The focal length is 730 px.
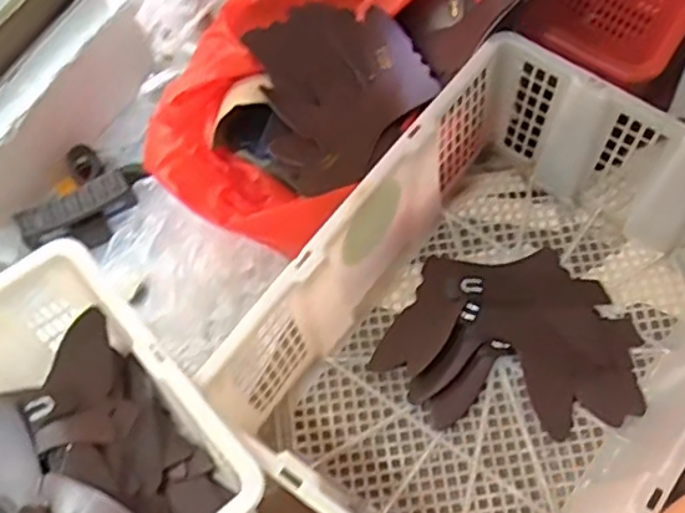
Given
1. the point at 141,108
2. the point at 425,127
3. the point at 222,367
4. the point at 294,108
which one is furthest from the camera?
the point at 141,108

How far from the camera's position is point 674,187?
0.721 meters

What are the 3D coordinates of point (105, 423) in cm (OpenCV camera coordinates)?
(-21.4, 15.3, 67.0)

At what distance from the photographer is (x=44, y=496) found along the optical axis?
62.5 centimetres

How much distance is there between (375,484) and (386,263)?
0.232 metres

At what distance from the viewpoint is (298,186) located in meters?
0.773

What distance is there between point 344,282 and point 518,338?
189 mm

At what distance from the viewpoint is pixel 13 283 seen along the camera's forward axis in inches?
25.06

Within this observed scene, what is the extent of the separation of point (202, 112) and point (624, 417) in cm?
52.9

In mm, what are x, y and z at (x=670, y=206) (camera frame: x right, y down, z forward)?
(344, -53, 742)

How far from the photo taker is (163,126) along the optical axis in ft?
2.406

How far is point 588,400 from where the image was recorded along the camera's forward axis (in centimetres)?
71.4

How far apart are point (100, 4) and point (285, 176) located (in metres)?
0.302

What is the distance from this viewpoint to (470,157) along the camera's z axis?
2.690 ft

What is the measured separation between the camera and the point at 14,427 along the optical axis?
645mm

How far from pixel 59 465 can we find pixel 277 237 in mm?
284

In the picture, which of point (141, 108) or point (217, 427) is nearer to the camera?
point (217, 427)

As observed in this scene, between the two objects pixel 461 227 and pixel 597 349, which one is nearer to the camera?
pixel 597 349

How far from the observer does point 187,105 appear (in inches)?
29.58

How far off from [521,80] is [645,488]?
42.8cm

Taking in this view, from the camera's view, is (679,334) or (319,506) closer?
(319,506)

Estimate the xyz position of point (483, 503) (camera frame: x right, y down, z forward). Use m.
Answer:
(0.136, 0.237, 0.677)

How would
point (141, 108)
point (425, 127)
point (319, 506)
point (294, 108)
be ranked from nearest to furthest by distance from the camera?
1. point (319, 506)
2. point (425, 127)
3. point (294, 108)
4. point (141, 108)
